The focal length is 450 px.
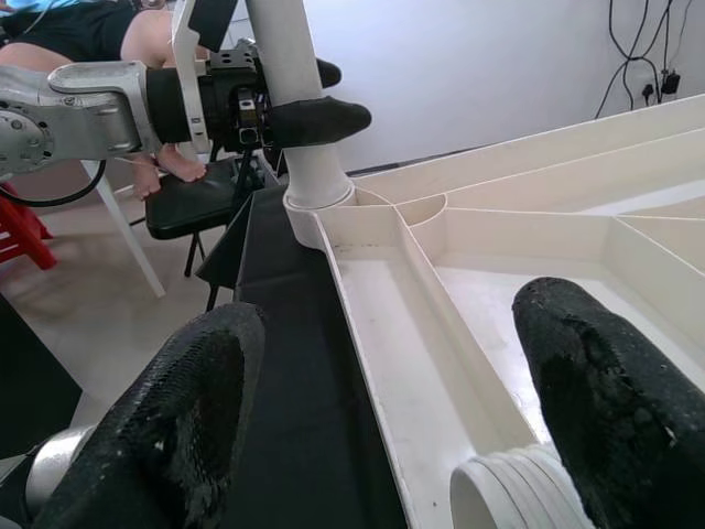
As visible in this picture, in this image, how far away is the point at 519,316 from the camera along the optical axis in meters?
0.095

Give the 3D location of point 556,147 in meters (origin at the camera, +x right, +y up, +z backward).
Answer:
(0.165, 0.091, -0.360)

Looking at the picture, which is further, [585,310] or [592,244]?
[592,244]

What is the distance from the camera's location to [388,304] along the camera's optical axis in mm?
284

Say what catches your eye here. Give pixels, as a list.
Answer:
- empty corner socket (518, 493)

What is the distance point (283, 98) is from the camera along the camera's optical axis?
0.306m

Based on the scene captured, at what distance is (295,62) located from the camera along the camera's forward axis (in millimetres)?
298

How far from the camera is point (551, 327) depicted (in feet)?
0.268

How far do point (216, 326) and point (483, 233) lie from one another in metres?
0.259

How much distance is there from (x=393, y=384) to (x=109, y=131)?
0.795 feet

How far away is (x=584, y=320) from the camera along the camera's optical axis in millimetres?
76

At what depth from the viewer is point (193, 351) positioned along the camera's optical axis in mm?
74

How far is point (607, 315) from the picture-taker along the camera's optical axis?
7.7 cm

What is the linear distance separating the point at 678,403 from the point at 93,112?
0.328 metres

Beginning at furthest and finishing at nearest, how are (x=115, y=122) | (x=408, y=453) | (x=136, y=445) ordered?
1. (x=115, y=122)
2. (x=408, y=453)
3. (x=136, y=445)

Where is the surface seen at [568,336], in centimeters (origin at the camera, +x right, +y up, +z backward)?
(3.7, -1.3, -7.6)

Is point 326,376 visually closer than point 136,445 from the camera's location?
No

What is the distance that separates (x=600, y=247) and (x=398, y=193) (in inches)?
6.00
